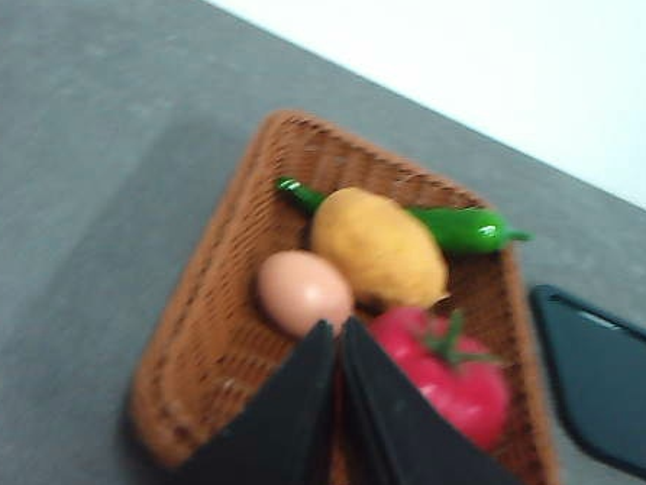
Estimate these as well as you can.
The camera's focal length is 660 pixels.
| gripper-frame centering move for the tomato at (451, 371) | right by 2.0 in and down by 4.7 in |
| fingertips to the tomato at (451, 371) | 7.8 in |
